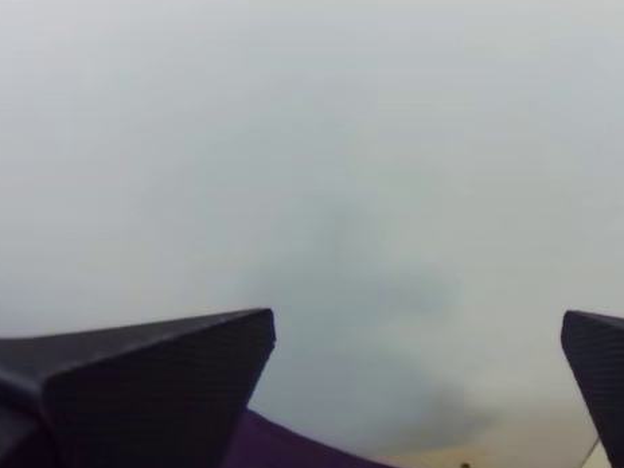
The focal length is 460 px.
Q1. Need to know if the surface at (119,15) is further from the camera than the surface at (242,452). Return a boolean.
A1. True

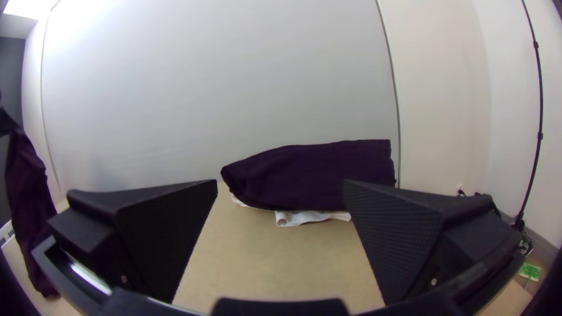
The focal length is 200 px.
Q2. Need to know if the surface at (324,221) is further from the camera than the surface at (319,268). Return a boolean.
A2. True

